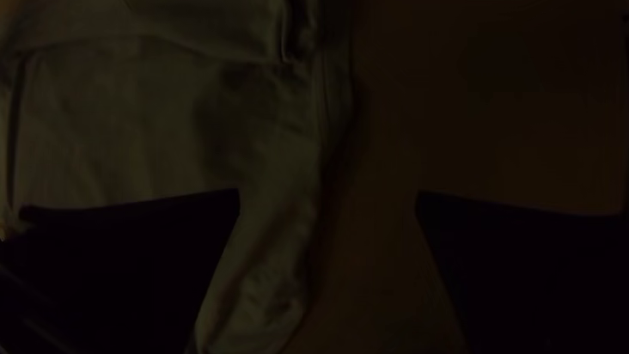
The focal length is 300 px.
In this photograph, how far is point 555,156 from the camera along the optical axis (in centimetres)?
19.5

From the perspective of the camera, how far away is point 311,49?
200 mm

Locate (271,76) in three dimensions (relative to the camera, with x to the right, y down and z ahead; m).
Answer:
(-0.032, -0.073, 0.208)

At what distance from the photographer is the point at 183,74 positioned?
0.704 ft

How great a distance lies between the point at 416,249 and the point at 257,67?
0.189 meters

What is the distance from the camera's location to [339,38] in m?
0.196

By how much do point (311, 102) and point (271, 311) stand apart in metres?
0.180

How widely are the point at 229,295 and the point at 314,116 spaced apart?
6.81 inches

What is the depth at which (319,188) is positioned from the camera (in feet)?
0.720

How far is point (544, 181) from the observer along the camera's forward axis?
20.1 centimetres

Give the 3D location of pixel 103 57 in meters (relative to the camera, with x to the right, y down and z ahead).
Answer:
(-0.200, -0.099, 0.207)

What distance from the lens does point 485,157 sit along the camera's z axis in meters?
0.203

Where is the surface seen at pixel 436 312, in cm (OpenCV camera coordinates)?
(10.8, 12.9, 23.5)

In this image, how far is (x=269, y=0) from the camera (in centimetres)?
19.3

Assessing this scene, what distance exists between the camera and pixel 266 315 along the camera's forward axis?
0.242 metres

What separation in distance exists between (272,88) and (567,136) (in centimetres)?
26.0

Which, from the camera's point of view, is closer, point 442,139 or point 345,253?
point 442,139

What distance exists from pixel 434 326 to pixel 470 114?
0.640 ft

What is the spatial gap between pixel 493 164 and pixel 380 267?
0.122 metres
